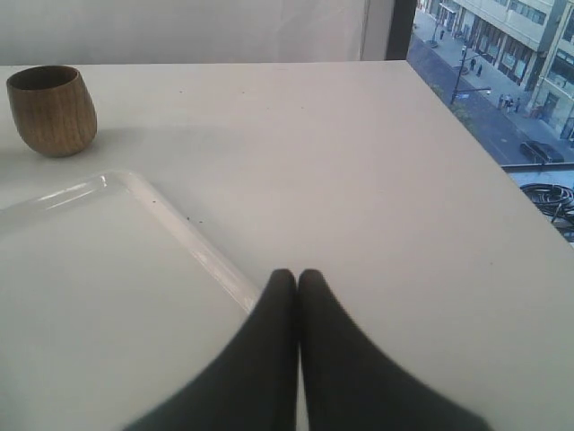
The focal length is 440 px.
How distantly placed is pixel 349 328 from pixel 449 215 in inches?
13.08

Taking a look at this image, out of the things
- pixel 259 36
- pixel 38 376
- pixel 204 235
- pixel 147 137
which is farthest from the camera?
pixel 259 36

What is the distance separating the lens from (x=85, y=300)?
306 millimetres

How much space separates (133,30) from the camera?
705mm

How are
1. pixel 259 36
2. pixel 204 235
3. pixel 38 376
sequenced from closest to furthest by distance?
pixel 38 376 → pixel 204 235 → pixel 259 36

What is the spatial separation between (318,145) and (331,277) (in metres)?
0.202

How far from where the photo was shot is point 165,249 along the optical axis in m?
0.347

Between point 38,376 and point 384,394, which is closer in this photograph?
point 384,394

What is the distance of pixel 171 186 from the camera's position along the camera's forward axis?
0.419 meters

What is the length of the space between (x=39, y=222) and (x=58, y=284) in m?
0.079

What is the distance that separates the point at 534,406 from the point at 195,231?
252mm

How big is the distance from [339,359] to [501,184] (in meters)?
0.412

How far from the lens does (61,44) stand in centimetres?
70.4

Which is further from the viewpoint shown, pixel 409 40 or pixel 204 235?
pixel 409 40

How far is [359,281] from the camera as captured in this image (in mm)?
322

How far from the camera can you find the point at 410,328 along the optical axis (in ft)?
0.948

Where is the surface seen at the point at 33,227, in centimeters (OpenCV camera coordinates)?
(-20.6, 2.7, 36.5)

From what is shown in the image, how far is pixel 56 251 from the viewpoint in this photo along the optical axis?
0.344 m

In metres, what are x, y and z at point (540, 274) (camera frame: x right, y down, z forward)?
(0.191, 0.060, 0.332)

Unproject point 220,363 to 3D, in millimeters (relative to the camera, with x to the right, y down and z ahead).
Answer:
(-11, 29, 75)

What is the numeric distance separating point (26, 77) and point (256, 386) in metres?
0.487

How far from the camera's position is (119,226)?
368mm

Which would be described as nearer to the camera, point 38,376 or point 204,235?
point 38,376
